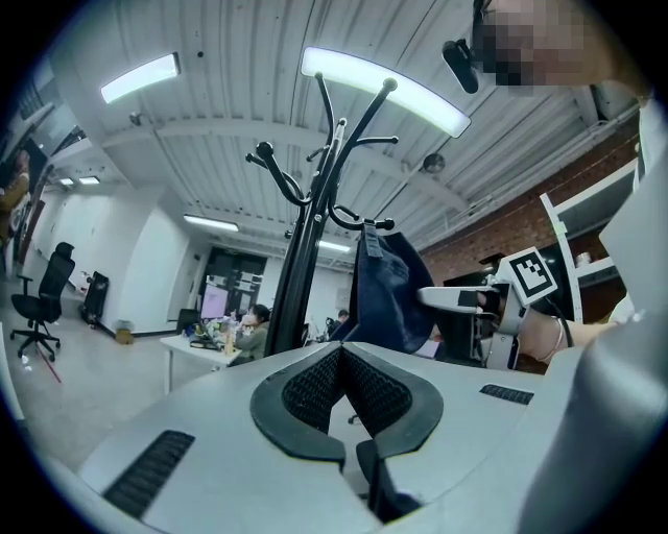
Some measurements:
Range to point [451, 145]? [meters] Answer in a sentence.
The distance between the camera and point [451, 145] comes out to 1.20 m.
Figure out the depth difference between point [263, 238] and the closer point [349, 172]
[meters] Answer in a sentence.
Compared with point [349, 172], point [263, 238] is farther from the lens by 1.84 m.
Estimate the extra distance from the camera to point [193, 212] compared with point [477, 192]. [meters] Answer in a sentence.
The distance from the camera to point [193, 212] exceeds that to point [477, 192] by 1.02 m.
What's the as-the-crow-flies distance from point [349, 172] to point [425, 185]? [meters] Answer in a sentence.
Measured point to point, point [349, 172] and point [425, 185] are 0.95 m apart.
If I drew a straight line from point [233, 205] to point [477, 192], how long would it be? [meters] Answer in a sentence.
The distance separating point [233, 205] and point [477, 192] is roughly 4.11 m.
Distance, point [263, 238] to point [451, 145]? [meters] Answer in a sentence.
Point [451, 145] lies at a distance from point [263, 238] of about 3.96 m.
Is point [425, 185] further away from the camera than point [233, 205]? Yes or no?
no
